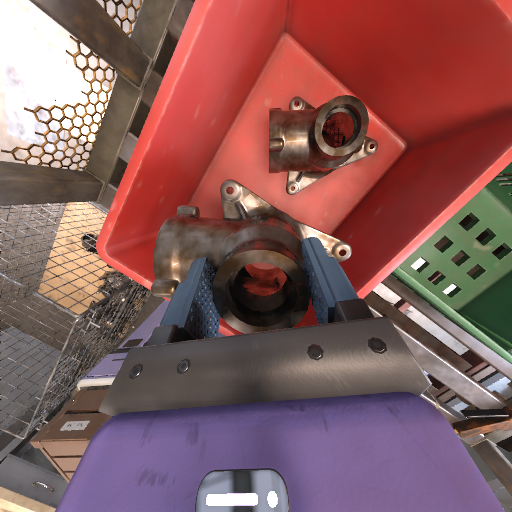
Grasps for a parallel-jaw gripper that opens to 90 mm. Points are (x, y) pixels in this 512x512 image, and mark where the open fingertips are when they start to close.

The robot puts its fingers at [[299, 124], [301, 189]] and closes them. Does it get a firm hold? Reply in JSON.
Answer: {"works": false, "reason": "slips"}

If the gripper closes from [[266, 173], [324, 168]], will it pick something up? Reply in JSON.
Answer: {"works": false, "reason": "finger_hits_object"}

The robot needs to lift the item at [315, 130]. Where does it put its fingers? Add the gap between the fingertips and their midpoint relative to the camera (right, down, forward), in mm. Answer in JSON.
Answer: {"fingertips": [[321, 100], [321, 171]], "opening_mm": 82, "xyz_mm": [87, -157, 245]}

